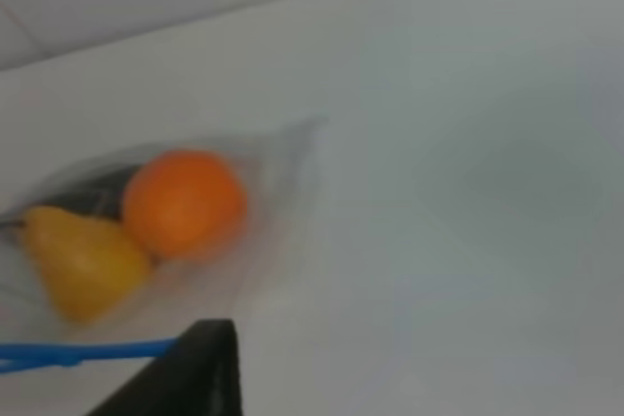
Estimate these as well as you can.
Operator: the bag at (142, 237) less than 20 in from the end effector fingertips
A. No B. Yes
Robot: B.
